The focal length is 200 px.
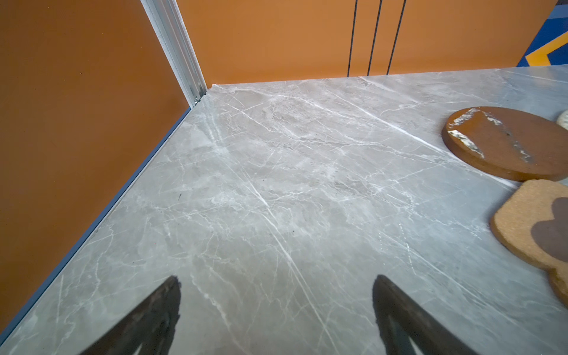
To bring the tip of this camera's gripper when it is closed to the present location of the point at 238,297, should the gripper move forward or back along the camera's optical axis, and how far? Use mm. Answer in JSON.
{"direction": "forward", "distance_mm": 65}

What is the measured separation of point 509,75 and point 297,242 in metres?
0.41

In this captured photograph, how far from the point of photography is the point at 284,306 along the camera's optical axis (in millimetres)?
150

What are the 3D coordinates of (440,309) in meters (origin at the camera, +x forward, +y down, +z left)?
(0.136, 0.087, -0.112)

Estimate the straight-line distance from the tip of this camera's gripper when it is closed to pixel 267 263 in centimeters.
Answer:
8.2

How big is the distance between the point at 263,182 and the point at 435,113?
25.2 centimetres

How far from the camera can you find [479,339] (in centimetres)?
12.5

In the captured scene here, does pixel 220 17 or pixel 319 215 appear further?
pixel 220 17

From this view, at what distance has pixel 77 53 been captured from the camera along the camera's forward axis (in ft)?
0.84

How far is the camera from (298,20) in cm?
35.8

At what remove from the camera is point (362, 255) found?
0.544ft

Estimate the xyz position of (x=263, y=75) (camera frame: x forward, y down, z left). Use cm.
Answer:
(43.5, -20.0, 3.1)

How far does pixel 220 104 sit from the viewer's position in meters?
0.38

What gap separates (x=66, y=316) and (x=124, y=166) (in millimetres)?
208

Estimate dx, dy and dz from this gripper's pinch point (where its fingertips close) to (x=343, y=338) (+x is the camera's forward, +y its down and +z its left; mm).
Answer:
(40, 53, -45)

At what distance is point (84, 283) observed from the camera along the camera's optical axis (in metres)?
0.18

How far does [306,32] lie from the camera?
1.206ft

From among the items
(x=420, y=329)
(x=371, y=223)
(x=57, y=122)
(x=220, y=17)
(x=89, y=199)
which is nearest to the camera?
(x=420, y=329)

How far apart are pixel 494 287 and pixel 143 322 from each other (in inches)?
8.41

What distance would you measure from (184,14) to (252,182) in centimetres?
36.0

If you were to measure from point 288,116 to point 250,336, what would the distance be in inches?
10.40

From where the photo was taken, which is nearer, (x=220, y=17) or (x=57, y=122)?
(x=57, y=122)

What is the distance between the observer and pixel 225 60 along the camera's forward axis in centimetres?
42.8

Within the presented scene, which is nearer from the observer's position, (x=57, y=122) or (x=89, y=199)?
(x=57, y=122)

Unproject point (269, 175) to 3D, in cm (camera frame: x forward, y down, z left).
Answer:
(24.0, 0.2, 1.0)

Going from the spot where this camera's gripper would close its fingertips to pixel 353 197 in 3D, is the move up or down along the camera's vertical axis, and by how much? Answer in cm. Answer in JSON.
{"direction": "up", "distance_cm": 2.8}

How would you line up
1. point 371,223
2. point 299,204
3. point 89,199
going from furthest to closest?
point 89,199
point 299,204
point 371,223
